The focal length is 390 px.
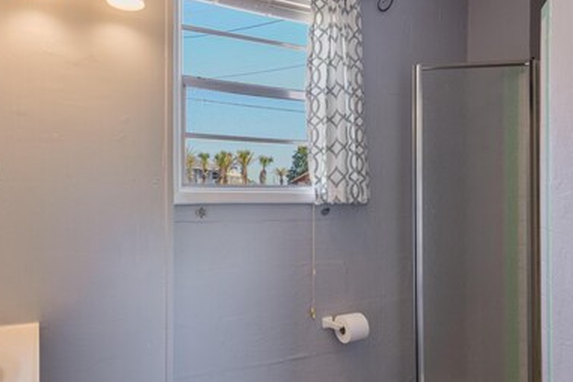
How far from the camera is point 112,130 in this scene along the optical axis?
48.1 inches

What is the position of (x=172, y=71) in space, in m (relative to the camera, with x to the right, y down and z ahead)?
(-0.41, -0.42, 1.34)

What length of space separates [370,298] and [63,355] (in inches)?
54.0

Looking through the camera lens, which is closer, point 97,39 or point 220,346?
point 97,39

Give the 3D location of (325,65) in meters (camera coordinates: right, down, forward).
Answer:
(0.15, -0.53, 1.76)

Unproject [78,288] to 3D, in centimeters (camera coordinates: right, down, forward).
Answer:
(-67, 31, 115)

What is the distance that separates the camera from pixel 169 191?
1.32 meters

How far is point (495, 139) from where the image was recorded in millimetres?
2067

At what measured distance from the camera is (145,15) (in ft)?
4.23

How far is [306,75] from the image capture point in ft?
5.94

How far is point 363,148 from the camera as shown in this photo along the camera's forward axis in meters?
1.83

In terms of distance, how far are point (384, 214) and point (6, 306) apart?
1631 millimetres

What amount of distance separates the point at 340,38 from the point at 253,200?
0.80 metres

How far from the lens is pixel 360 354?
1.91 metres

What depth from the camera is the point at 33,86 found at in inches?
43.3

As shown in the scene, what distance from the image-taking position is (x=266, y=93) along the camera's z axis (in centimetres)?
177

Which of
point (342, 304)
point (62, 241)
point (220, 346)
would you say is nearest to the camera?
point (62, 241)

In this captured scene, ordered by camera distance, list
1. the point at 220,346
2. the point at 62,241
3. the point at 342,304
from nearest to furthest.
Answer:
the point at 62,241, the point at 220,346, the point at 342,304

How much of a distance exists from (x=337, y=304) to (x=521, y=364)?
0.91 metres

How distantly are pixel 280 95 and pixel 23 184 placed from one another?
44.4 inches

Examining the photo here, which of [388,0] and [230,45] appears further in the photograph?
[388,0]

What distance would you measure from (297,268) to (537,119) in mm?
1279

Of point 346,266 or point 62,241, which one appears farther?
point 346,266
